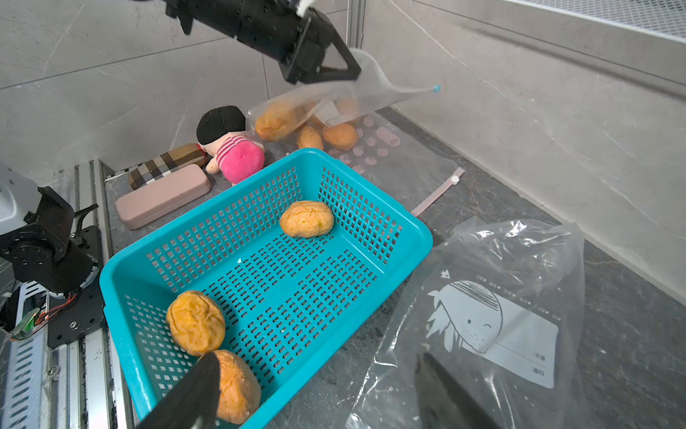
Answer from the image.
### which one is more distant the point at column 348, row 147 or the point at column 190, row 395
point at column 348, row 147

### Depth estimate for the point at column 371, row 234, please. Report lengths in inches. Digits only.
17.1

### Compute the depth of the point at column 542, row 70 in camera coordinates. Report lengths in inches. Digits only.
19.1

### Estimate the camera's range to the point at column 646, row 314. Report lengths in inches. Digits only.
16.9

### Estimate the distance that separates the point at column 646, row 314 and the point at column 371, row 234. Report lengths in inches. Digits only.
15.8

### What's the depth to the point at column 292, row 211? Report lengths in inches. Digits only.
17.8

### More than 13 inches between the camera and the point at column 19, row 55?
yep

